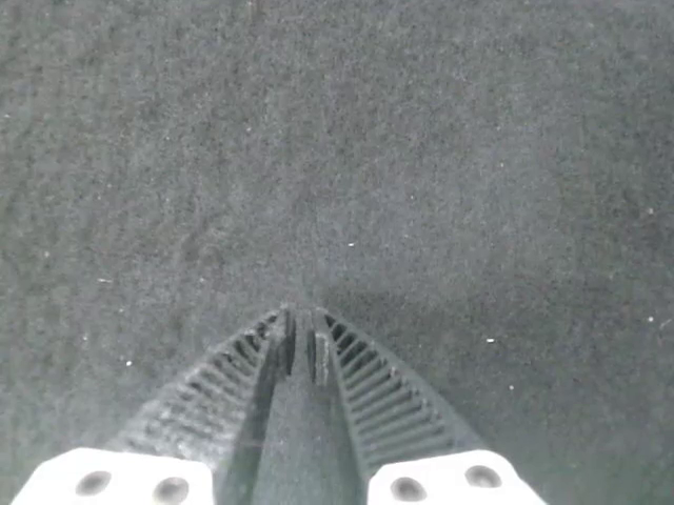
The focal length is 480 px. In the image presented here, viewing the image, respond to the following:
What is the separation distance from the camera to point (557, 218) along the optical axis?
14.4 centimetres

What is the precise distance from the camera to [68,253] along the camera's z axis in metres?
0.14

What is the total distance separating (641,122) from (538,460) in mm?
106

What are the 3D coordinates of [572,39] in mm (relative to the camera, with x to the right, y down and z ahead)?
(74, -64, 146)

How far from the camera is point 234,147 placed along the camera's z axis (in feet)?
0.48

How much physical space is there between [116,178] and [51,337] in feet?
0.17

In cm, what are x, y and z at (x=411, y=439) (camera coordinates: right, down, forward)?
(1.5, 3.5, 8.7)

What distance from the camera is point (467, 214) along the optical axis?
0.14m

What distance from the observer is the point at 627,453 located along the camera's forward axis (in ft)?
0.45

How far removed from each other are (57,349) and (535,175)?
0.501ft

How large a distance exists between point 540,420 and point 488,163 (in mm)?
78

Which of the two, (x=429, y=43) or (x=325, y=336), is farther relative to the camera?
(x=429, y=43)

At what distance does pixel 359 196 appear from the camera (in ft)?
0.48

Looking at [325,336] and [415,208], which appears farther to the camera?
[415,208]

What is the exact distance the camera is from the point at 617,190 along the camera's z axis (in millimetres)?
144

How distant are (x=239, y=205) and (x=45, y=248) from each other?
60 mm

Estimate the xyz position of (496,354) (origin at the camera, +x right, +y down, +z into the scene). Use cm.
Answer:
(4.9, 3.2, 14.2)

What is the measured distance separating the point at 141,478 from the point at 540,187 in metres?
0.13

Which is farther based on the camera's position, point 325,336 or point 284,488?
point 284,488

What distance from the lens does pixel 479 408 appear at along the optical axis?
0.14 metres

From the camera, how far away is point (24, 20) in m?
0.15
